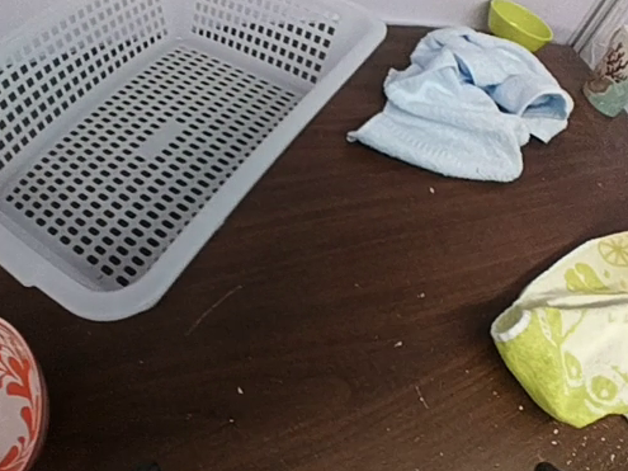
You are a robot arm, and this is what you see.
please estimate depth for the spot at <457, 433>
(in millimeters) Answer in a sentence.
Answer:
The range from the camera to the spot at <457, 433> is 277 mm.
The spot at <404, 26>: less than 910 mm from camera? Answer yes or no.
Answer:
Yes.
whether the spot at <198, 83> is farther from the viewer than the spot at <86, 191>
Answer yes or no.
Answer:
Yes.
